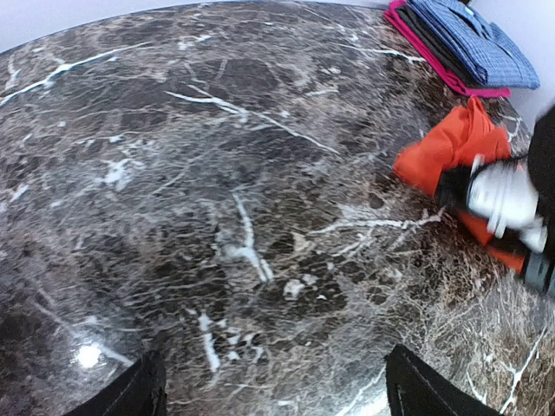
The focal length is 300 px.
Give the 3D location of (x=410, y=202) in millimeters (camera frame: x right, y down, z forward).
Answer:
(136, -7, 266)

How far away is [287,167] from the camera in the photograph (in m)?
0.25

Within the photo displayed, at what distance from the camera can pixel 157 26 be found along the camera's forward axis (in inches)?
11.52

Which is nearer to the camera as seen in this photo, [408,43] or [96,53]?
[96,53]

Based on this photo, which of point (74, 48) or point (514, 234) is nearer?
point (514, 234)

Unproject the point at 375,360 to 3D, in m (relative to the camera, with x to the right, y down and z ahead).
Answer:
(0.081, 0.115, 0.198)

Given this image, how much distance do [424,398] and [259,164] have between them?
0.682ft

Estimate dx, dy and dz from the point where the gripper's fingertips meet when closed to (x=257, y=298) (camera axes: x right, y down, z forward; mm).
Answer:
(-11, 8, 107)

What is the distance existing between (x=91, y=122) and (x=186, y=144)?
3.66 inches

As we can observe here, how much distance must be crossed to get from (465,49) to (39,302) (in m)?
0.57

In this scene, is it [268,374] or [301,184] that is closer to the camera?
[268,374]

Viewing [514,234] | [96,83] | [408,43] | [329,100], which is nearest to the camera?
[514,234]

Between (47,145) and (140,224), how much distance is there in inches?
4.77

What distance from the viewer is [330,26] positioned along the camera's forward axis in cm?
37.0

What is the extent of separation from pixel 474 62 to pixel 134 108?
44.4cm

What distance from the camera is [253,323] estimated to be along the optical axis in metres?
0.19

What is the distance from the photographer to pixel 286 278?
8.27 inches

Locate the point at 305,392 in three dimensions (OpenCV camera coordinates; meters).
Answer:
(0.025, 0.127, 0.179)

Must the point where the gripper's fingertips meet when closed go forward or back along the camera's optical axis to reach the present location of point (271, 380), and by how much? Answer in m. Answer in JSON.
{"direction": "forward", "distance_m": 0.086}

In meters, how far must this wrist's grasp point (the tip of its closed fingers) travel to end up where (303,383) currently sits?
0.11

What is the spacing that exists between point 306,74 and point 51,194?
0.28 m

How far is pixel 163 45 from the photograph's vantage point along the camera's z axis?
28.0 cm

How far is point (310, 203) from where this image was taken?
0.24 meters

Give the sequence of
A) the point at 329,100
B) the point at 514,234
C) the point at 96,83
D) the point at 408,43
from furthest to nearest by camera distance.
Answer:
the point at 408,43, the point at 329,100, the point at 96,83, the point at 514,234

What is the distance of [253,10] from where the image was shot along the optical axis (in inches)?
13.55

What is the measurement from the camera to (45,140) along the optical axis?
0.675ft

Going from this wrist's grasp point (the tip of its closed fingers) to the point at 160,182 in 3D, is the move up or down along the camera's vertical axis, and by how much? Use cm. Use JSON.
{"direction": "up", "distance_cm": 7.4}
